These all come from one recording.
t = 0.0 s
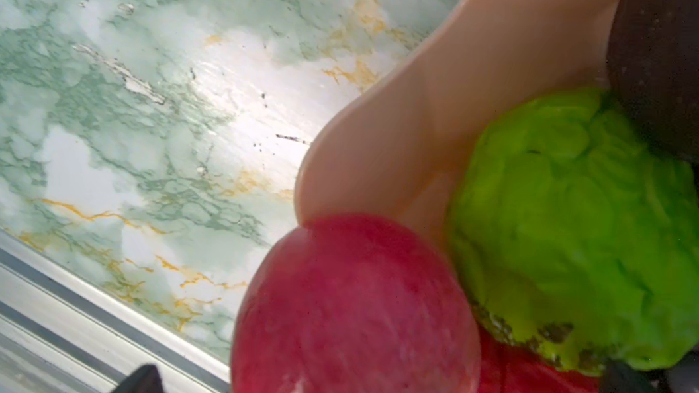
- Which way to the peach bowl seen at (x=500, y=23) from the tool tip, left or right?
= right
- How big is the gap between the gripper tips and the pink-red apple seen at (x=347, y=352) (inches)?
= 0.5
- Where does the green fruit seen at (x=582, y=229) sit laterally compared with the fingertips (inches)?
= right: 1.8
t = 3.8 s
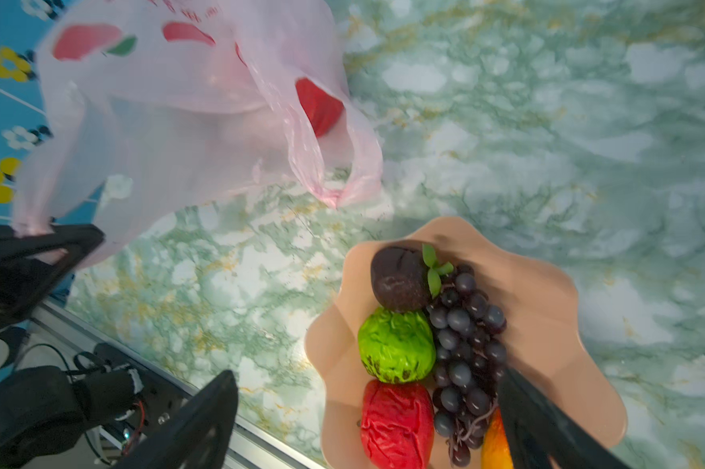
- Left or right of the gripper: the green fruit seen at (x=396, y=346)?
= right
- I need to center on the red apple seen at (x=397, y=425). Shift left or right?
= right
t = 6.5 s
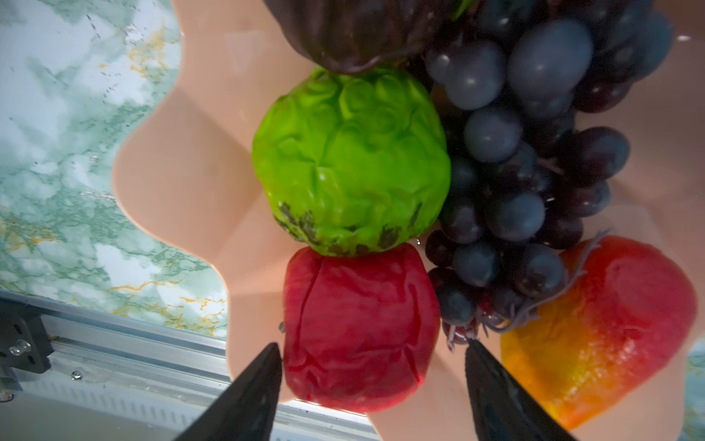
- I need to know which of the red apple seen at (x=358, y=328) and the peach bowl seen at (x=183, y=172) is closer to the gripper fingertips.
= red apple
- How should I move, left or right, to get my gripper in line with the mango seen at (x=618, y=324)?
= right
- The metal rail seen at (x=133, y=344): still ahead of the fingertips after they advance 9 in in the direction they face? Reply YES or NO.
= NO
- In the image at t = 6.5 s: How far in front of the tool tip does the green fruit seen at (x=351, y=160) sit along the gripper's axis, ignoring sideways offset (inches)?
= 0.2
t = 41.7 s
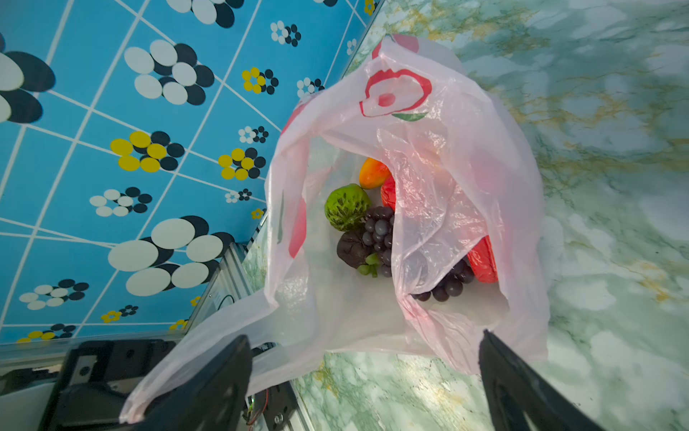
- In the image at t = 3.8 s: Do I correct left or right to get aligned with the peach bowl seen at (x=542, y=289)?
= right
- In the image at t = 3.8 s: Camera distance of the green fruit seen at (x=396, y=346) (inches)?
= 8.8
